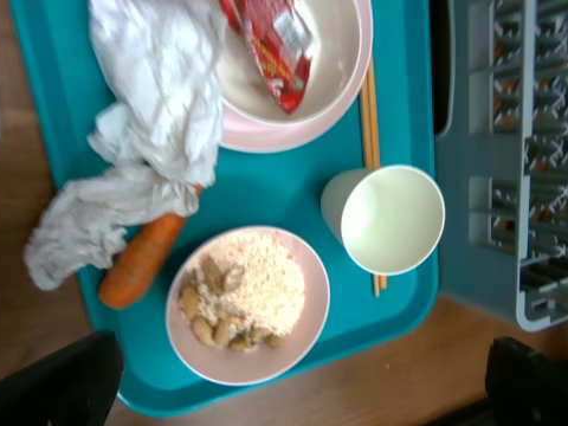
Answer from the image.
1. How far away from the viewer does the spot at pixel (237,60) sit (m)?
0.282 m
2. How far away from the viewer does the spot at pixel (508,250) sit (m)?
0.302 m
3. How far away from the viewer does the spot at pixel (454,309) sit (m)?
0.412 m
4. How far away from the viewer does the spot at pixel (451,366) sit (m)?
0.424 m
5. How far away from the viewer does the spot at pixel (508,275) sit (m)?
0.304 m
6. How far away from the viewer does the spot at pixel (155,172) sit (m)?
0.259 m
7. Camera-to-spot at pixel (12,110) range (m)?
0.252 m
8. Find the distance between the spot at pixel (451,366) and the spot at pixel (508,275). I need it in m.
0.172 m
